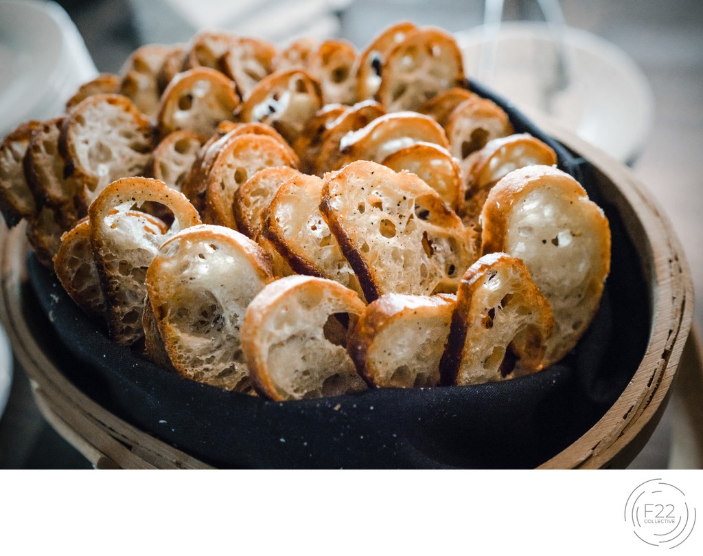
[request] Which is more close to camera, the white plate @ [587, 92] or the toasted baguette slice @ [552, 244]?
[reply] The toasted baguette slice
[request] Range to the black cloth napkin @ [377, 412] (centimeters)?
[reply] Roughly 45.7 centimeters
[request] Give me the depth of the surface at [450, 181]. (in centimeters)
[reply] Roughly 53.5 centimeters
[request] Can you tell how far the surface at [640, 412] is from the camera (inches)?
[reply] Roughly 18.9 inches
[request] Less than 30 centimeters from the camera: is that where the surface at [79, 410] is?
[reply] No
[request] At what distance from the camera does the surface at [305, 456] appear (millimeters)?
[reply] Roughly 472 millimeters
